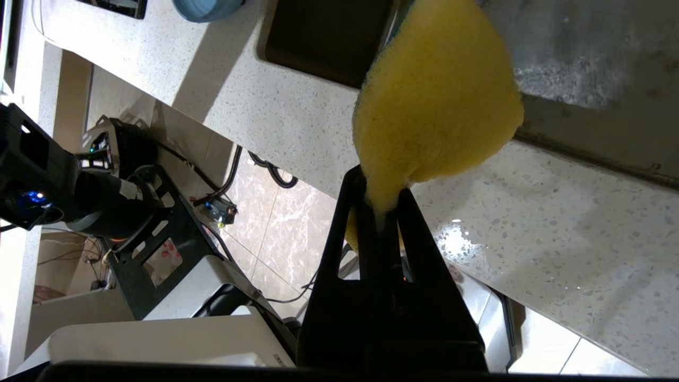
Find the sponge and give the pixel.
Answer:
[435, 100]

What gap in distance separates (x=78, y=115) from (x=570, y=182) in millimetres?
3434

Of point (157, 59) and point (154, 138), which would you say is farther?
point (154, 138)

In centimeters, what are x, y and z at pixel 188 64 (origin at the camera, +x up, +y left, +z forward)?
(18.7, 22.0, 49.4)

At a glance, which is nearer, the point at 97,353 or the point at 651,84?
the point at 97,353

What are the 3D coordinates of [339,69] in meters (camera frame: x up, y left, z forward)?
(0.189, 0.001, 0.522)

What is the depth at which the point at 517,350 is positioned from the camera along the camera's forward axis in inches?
39.77

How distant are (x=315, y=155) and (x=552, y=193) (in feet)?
0.707

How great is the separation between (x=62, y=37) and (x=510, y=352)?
1.284 metres

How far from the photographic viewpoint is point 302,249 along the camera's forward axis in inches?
59.48

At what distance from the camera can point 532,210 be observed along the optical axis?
233 millimetres

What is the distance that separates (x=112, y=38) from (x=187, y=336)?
59.9 centimetres

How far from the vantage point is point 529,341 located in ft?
3.298

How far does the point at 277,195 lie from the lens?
159.0 centimetres

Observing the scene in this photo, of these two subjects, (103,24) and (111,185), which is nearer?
(111,185)

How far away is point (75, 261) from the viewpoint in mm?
2711

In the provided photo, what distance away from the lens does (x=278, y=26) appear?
424 millimetres

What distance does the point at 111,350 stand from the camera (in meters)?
0.230
